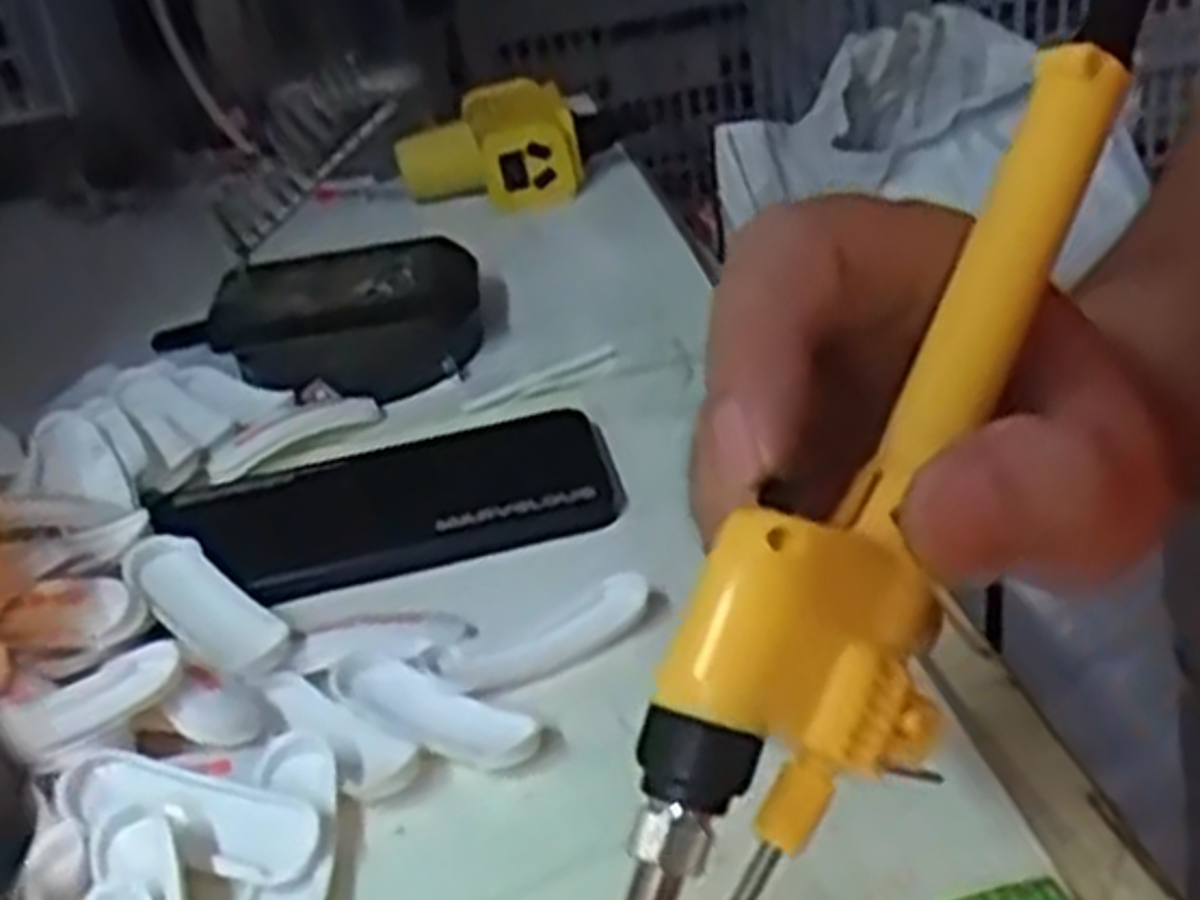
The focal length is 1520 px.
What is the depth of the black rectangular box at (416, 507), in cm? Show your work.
Edges: (155, 531), (600, 432)
Real size: about 16.0 cm
Size in the image = sqrt((600 - 155)^2 + (531 - 432)^2) = 456 px
Depth = focal length * real size / size in the image = 1520 * 16.0 / 456 = 53.3 cm
